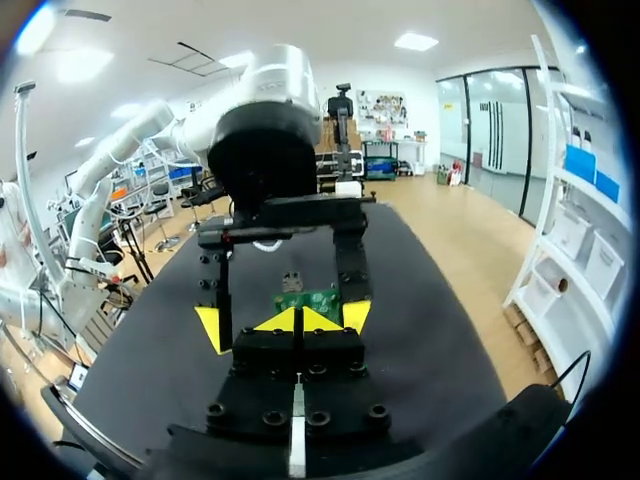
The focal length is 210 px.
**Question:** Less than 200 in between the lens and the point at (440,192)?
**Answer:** Yes

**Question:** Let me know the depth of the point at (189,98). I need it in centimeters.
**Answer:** 343.1 cm

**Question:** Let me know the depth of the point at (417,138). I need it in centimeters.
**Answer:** 369.7 cm

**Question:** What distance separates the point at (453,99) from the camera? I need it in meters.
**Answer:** 2.874 m

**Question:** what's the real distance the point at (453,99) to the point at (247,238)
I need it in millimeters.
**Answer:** 4907 mm

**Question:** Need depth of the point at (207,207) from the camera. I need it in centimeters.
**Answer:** 330.1 cm

